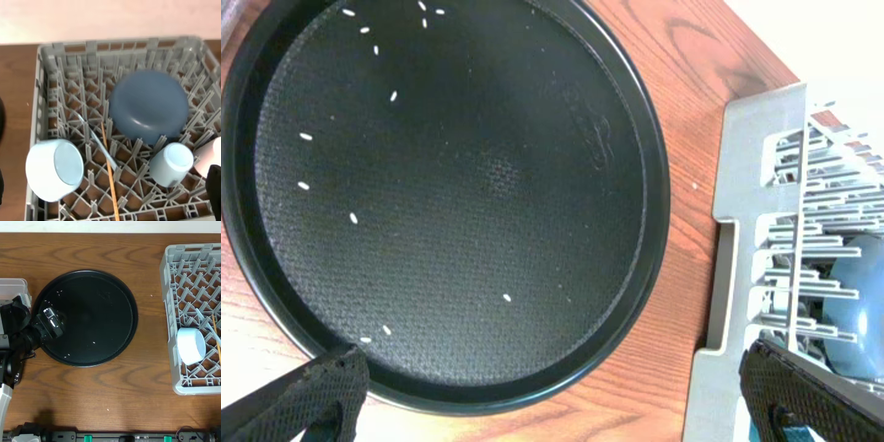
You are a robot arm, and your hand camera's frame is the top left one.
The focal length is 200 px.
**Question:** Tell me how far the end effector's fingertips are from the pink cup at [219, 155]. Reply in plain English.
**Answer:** 36.8 cm, roughly.

